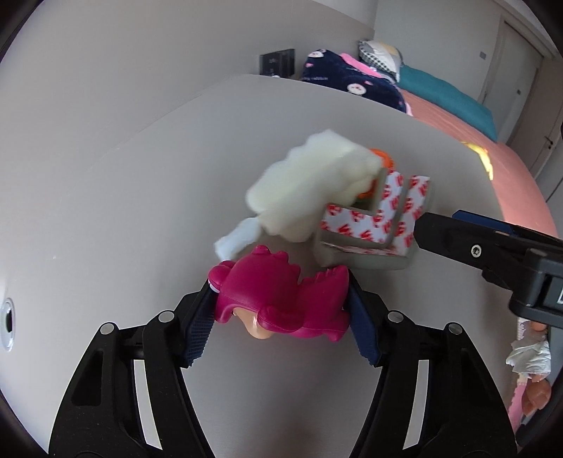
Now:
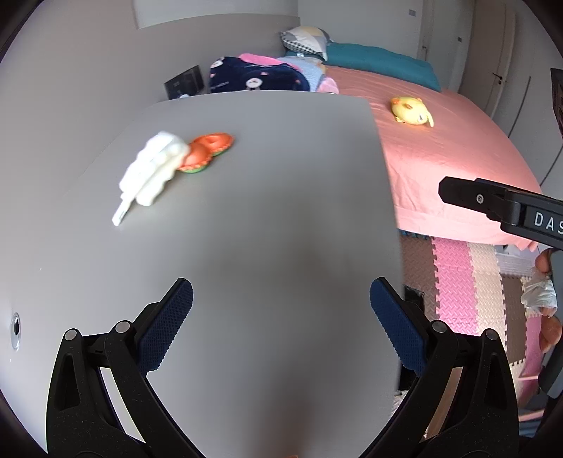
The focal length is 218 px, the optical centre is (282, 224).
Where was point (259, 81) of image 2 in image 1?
[363, 89]
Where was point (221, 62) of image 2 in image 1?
[321, 54]
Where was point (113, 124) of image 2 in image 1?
[196, 80]
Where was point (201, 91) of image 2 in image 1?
[291, 78]
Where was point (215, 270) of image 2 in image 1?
hidden
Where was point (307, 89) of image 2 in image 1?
[405, 112]
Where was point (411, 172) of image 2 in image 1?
hidden
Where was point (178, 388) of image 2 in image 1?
out of view
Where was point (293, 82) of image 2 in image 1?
[397, 103]
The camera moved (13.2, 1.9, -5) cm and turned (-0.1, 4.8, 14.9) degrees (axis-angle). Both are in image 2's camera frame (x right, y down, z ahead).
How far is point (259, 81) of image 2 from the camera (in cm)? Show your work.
In image 1: (363, 89)
Lens distortion: too large to triangulate
Estimated depth: about 49.8 cm
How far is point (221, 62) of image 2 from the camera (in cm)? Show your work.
In image 1: (321, 54)
Lens distortion: too large to triangulate
Estimated depth: about 50.1 cm
